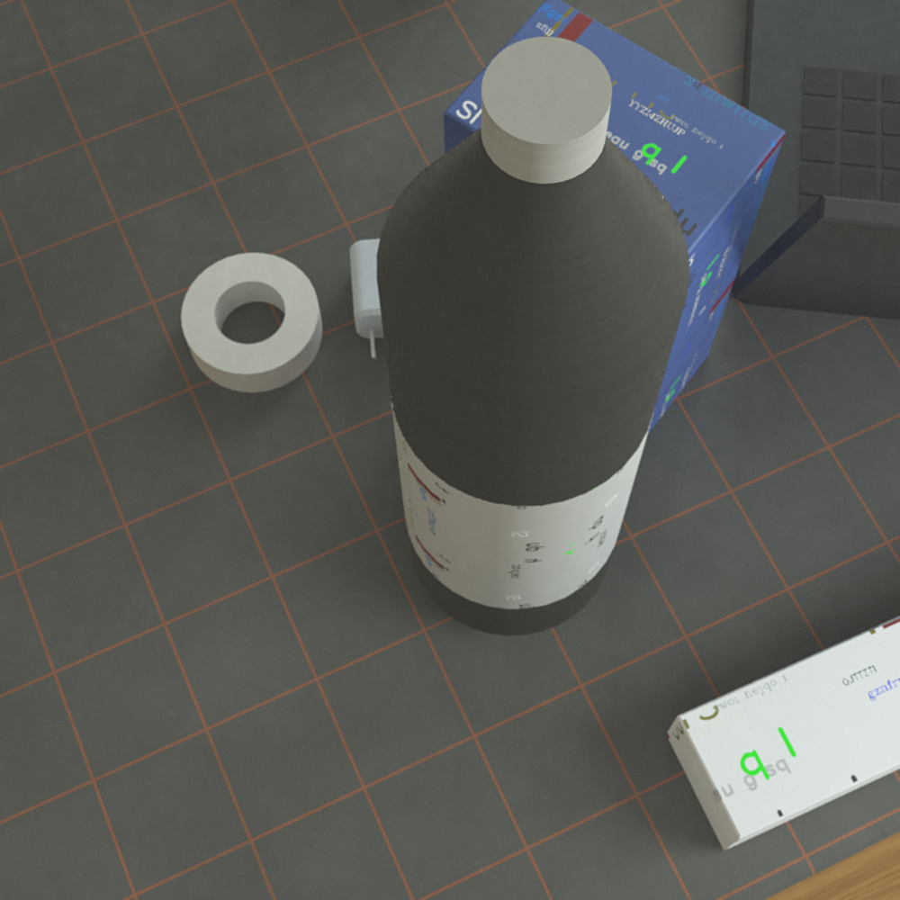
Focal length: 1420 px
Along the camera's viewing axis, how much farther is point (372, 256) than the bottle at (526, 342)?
10.6 inches
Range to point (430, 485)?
18.5 inches
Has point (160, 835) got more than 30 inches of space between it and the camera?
no
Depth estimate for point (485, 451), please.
16.4 inches
